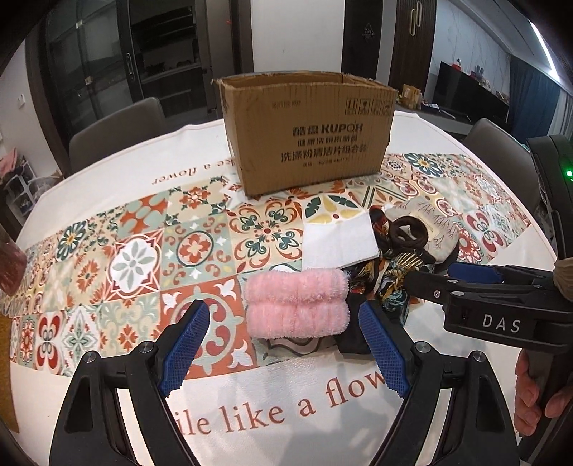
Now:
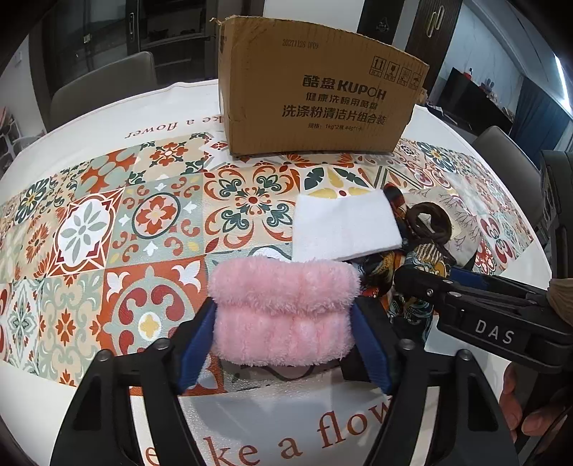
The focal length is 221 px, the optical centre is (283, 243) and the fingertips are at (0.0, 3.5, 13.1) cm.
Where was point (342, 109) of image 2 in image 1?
[328, 147]
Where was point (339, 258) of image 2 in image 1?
[330, 267]
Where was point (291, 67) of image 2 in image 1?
[281, 124]
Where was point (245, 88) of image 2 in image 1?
[249, 146]
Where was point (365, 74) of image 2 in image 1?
[342, 115]
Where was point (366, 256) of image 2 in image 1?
[354, 265]
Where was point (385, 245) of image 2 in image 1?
[366, 256]
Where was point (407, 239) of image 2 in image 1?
[390, 248]
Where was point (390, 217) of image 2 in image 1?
[372, 235]
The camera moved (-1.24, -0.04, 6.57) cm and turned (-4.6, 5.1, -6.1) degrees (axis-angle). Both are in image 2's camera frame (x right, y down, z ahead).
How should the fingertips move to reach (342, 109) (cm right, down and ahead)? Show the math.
Match in image 1: (328, 147)
Lens distortion: too large to triangulate
Depth ≈ 19.8 cm
Right of the camera ≈ 6.2 cm
Down from the camera ≈ -14.3 cm
From the fingertips = (right, down, depth) - fingertips = (6.2, -14.3, 19.8) - (0.0, 3.5, 13.1) = (6.2, -17.8, 6.7) cm
Between the fingers? no
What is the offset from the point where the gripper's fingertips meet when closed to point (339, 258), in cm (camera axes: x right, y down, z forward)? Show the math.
Match in image 1: (330, 267)
Lens distortion: small
Corrected for the turn = (330, 267) rotated by (4.6, -5.1, 6.1) degrees = (308, 253)
Disparity in x = 308 - 339 = -31 px
Pixels from centre = 308 - 283 = 25 px
Depth = (focal length × move right - pixels from centre × move ahead) / disparity = (221 × (-1.24) - 25 × 6.57) / (-31) = (-274.04 - 164.25) / (-31) = -438.29 / (-31) = 14.1 cm
Right of the camera = (x - centre x) × depth / focal length = (339 - 283) × 14.1 / 221 = 3.6 cm
Down from the camera = (y - centre y) × depth / focal length = (258 - 243) × 14.1 / 221 = 1.0 cm
From the fingertips = (right, down, depth) - fingertips = (3.6, 1.0, 14.1) - (0.0, 3.5, 13.1) = (3.6, -2.5, 1.0) cm
Between the fingers? no
